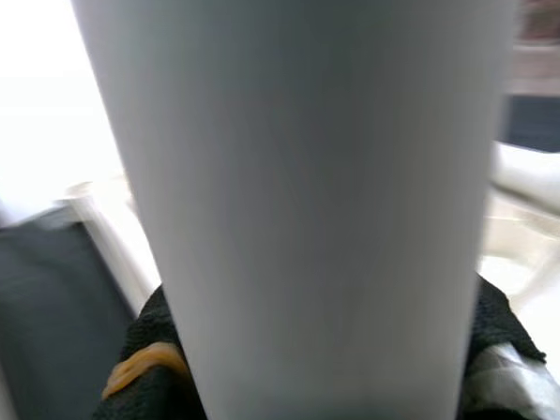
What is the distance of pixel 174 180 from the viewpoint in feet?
0.165

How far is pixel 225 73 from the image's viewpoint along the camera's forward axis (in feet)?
0.138

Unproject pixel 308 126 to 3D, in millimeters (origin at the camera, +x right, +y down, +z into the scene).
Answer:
(3, -10, 44)

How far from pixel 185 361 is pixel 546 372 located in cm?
5.6

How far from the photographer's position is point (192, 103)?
0.044 m

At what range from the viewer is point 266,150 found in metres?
0.045

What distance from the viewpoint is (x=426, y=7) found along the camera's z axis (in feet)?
0.132

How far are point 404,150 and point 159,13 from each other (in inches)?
1.25

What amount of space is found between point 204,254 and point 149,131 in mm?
18

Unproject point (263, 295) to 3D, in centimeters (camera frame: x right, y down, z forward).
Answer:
(-0.2, 1.2, 5.4)

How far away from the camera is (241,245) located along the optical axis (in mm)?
51

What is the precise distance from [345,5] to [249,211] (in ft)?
0.085

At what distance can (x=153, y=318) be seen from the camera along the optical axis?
0.066 metres

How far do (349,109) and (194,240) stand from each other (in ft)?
0.090

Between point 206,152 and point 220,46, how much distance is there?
0.012 meters

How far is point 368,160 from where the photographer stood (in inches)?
1.79

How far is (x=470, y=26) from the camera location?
4.3cm

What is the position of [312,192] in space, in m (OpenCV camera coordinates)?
(0.004, -0.002, 0.047)
